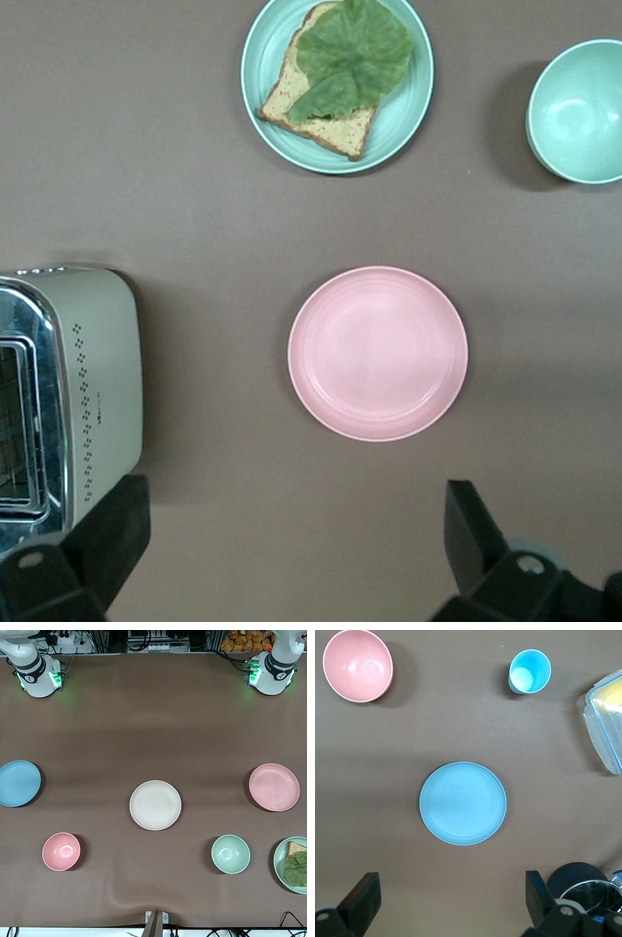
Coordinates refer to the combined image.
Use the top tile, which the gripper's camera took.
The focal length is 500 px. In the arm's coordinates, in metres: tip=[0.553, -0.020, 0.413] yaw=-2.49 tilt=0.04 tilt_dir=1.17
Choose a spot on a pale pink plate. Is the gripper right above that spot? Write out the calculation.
Pale pink plate: pixel (379, 354)
Spot straight below the gripper: (334, 332)
Error right in the image ≈ 0.050 m
Error up in the image ≈ -0.027 m
Image right, in the arm's axes = (cos(yaw), sin(yaw)) = (cos(-2.49), sin(-2.49)) = (-0.795, -0.606)
Image up, in the arm's axes = (-sin(yaw), cos(yaw)) = (0.606, -0.795)
Move = error right · image right + error up · image up = 0.050 · (-0.795, -0.606) + (-0.027) · (0.606, -0.795) = (-0.056, -0.009) m
Target = tip + move = (0.553, -0.020) + (-0.056, -0.009) = (0.497, -0.029) m
Length of the move = √((-0.056)² + (-0.009)²) = 0.057 m
Lined up (within 0.02 m)? 0.057 ≥ 0.02, so no
